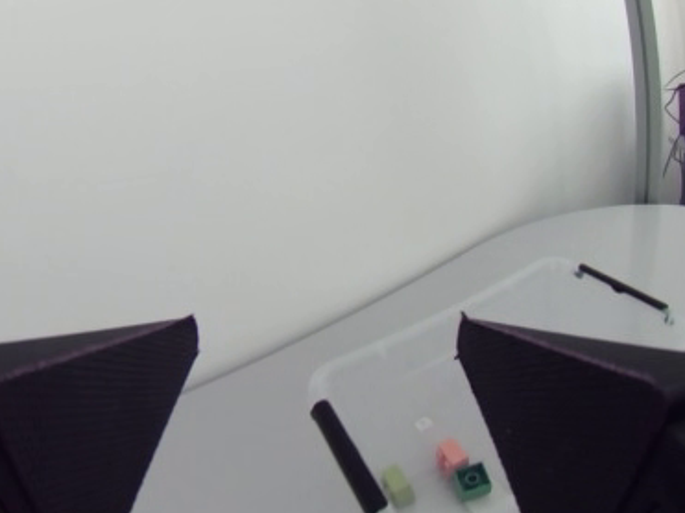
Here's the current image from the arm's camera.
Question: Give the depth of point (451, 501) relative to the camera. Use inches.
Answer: It's 14.2 in away.

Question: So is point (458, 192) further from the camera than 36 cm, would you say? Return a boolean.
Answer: true

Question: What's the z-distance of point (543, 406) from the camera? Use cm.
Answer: That's 6.9 cm.

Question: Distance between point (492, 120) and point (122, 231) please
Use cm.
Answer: Approximately 68.2 cm.

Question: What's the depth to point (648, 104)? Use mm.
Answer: Looks like 691 mm.

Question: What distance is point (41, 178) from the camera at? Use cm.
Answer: 41.2 cm.

